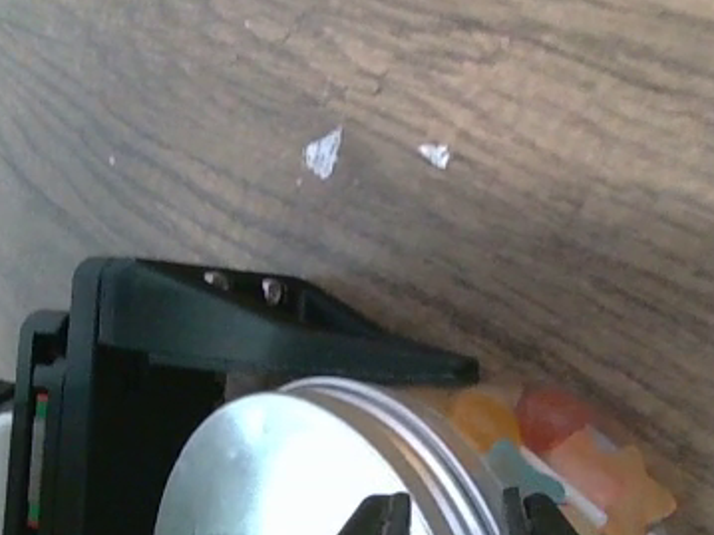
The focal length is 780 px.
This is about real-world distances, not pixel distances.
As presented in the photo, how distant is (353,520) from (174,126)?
22.3 centimetres

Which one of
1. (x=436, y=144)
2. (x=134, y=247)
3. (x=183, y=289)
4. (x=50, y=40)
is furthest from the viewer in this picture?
(x=50, y=40)

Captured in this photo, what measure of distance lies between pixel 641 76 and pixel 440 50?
57 millimetres

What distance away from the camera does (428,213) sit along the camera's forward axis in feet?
0.64

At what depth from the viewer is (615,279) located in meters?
0.16

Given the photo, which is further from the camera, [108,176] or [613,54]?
[108,176]

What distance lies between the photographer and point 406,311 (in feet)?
0.66

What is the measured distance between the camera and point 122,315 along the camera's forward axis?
0.17m

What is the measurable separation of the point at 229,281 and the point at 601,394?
0.09m

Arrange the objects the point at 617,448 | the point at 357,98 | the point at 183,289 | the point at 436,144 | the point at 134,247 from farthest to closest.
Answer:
the point at 134,247 > the point at 357,98 > the point at 436,144 > the point at 183,289 > the point at 617,448

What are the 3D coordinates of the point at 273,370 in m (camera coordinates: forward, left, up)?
(0.165, 0.017, -0.022)

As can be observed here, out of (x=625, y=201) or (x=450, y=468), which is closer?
(x=450, y=468)

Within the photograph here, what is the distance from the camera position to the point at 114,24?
31.7 cm

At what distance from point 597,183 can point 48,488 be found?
0.450 feet

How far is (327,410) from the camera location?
12.0cm

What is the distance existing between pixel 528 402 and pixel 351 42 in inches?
4.55

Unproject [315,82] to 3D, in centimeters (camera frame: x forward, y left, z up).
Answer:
(22.9, 1.2, 5.4)

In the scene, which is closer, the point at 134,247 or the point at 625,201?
the point at 625,201

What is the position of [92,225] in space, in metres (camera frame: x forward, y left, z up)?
(0.323, 0.105, 0.017)

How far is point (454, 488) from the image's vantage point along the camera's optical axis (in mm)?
106

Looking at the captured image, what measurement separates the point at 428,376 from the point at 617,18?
0.282 feet

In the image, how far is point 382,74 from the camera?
210 millimetres

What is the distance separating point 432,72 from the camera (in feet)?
0.65
